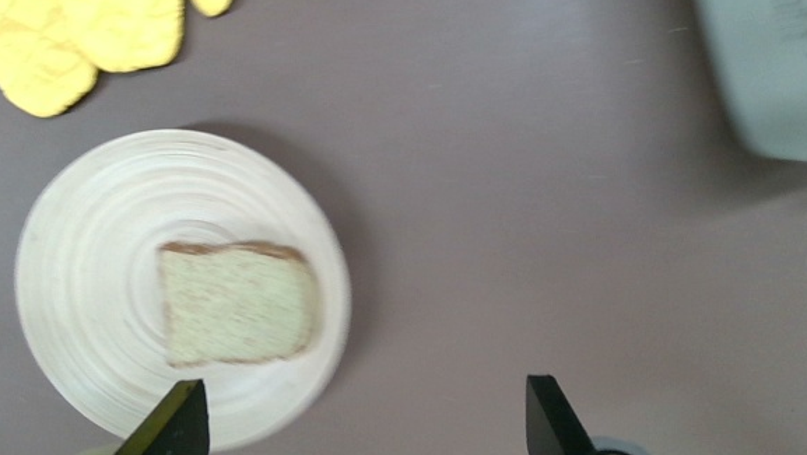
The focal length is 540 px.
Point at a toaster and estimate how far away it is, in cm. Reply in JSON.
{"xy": [778, 20], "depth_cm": 39.0}
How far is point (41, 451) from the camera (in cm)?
55.0
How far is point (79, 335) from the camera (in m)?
0.512
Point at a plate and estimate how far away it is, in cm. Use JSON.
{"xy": [94, 272], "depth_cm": 50.7}
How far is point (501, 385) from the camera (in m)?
0.530
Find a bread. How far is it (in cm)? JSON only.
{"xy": [239, 303], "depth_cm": 49.1}
